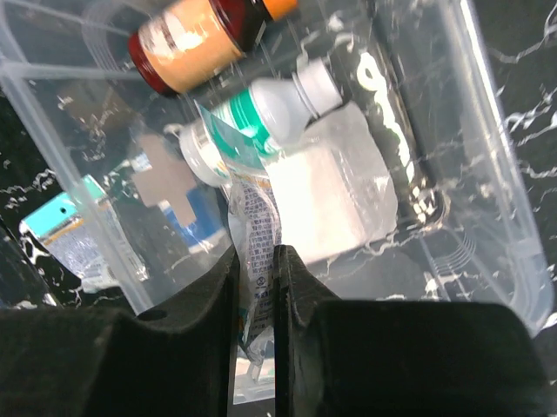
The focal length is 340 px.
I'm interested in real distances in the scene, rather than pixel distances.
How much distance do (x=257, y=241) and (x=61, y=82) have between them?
0.388 ft

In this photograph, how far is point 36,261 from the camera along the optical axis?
32.8 centimetres

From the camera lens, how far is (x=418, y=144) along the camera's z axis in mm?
225

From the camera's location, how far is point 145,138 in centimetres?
20.2

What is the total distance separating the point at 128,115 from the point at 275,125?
83 millimetres

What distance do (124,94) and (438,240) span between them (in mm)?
224

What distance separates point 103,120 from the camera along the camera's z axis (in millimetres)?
171

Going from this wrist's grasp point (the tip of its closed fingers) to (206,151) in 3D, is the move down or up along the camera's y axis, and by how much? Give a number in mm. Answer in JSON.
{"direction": "up", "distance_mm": 53}

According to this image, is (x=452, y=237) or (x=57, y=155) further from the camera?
(x=452, y=237)

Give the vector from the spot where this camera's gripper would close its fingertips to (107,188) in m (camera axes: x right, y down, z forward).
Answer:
(-0.073, -0.028, 0.012)

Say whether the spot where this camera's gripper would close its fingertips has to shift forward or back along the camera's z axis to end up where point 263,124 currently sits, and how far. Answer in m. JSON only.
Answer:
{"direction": "forward", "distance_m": 0.046}

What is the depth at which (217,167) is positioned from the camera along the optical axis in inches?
8.35

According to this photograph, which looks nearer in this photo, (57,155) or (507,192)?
(507,192)

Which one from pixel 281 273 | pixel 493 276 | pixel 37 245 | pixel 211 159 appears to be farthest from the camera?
pixel 37 245

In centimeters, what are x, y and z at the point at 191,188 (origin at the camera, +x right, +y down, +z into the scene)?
(-6.2, -1.7, 24.3)

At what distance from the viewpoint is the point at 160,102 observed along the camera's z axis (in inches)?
8.84

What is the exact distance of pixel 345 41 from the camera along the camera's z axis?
21.5 cm

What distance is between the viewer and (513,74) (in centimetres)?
20.2

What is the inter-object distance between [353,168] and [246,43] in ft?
0.342

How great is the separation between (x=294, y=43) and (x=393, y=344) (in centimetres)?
22.5

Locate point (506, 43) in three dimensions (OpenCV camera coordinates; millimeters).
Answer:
(133, -98, 198)

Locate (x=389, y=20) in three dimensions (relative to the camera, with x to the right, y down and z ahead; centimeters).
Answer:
(6.7, -11.6, 20.6)

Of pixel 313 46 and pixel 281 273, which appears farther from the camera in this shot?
pixel 313 46

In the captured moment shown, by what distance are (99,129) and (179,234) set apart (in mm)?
81

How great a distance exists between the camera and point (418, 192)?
0.769 ft

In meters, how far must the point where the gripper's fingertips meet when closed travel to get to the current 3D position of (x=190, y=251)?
0.098

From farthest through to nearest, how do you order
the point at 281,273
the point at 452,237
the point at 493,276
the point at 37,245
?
the point at 37,245 > the point at 452,237 > the point at 493,276 > the point at 281,273
